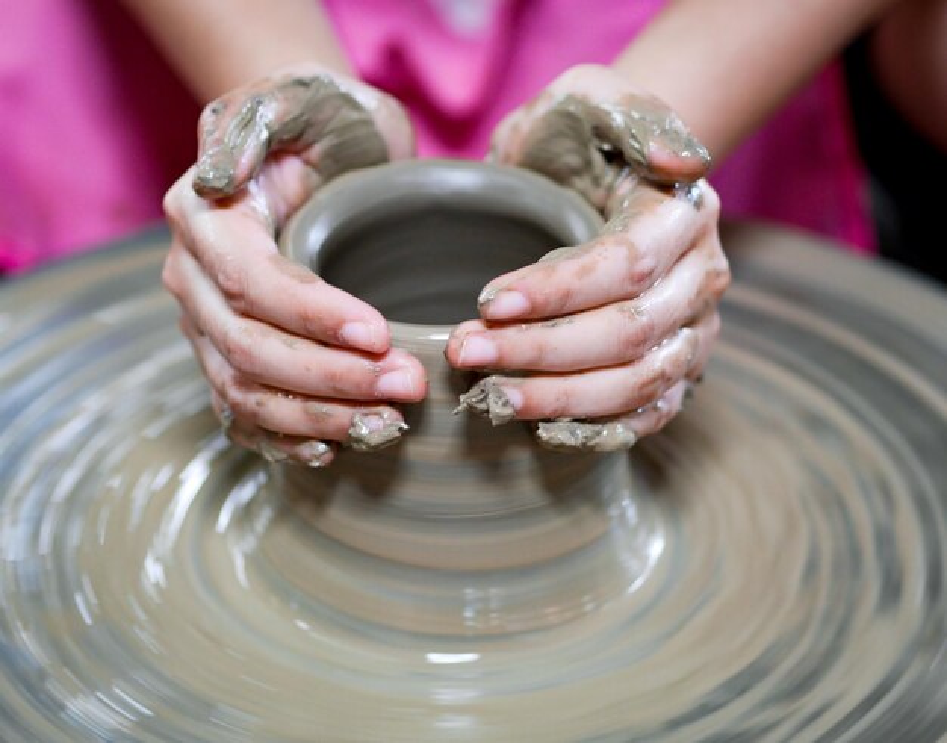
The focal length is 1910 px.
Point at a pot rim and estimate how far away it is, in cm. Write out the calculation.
Pixel: (442, 191)
Edge pixels: (282, 230), (581, 197)
Size in pixels = sqrt((581 - 282)^2 + (230 - 197)^2) = 301 px
Real size ≈ 9.4 cm
Depth = focal length * real size / size in pixels = 1910 * 9.4 / 301 = 59.6 cm
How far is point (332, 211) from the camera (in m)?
0.583
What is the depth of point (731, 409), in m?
0.654
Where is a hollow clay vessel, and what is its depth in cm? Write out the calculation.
Pixel: (442, 447)
Edge pixels: (410, 165), (501, 628)
Size in pixels = sqrt((501 - 410)^2 + (628 - 165)^2) = 472 px
Real size ≈ 14.1 cm
Depth = focal length * real size / size in pixels = 1910 * 14.1 / 472 = 57.1 cm
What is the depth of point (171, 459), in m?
0.630
